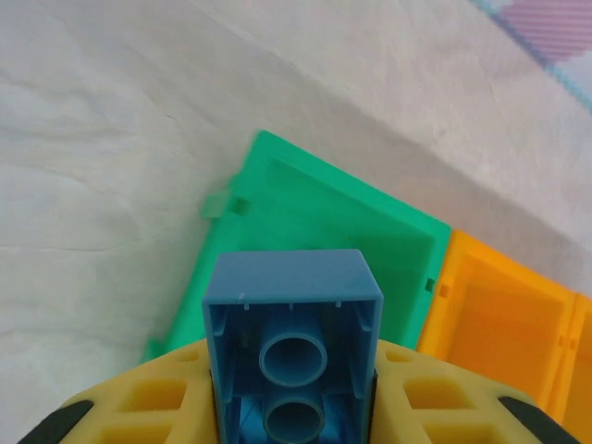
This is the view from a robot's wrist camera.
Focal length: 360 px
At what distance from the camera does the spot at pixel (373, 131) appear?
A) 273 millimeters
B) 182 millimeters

A

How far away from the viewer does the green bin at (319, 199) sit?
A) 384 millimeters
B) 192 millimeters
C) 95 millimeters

B

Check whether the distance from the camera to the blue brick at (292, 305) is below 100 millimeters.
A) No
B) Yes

B

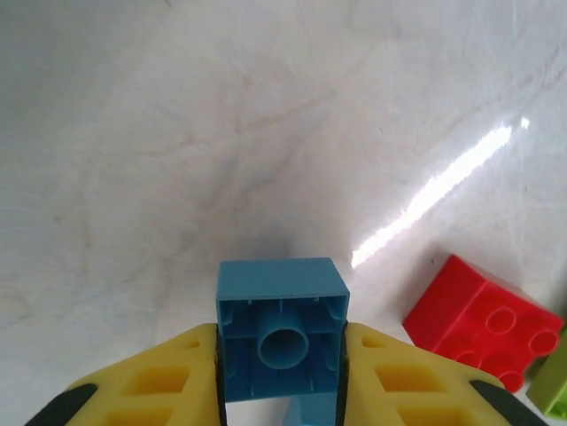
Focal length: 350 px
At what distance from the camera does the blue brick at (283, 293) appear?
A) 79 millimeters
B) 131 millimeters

A

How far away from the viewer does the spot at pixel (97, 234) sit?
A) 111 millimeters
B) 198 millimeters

A

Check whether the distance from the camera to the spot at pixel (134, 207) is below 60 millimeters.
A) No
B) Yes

A

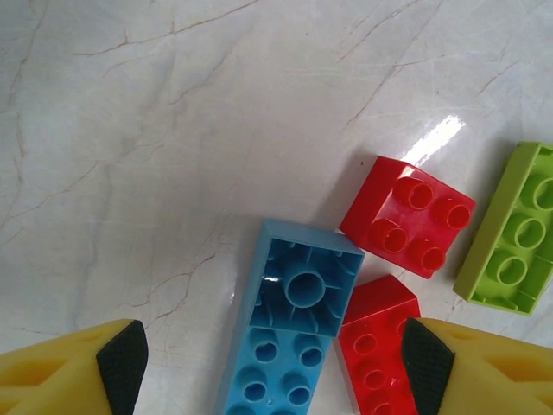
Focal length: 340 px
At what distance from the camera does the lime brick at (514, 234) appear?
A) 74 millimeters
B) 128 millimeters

B

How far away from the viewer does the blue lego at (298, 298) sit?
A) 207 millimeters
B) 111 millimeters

B

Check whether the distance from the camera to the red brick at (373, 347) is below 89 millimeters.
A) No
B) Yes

A

